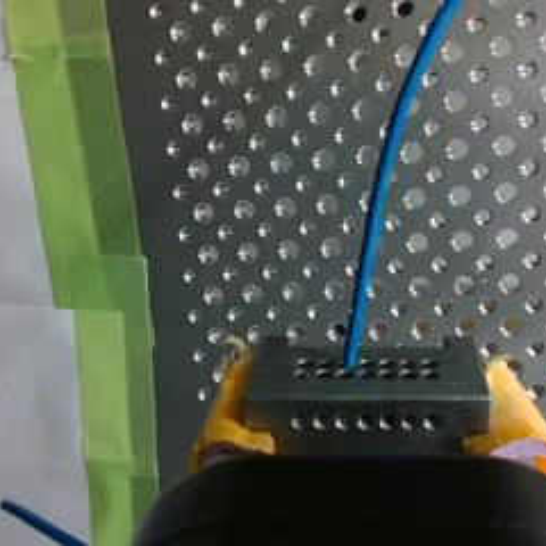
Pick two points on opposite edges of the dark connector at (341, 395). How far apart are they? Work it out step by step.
Physical size ≈ 4.3 cm
Edges: (246, 395), (487, 395)
Size in the image = 487 - 246 = 241 px
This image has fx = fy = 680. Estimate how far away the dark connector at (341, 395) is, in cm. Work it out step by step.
Distance = focal length × physical size / size in the image = 680 × 4.3 / 241 = 12.1 cm
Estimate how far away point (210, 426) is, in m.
0.126
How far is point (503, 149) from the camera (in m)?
0.296
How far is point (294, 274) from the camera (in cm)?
32.1
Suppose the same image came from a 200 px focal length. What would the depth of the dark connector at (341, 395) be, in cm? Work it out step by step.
Distance = focal length × physical size / size in the image = 200 × 4.3 / 241 = 3.6 cm
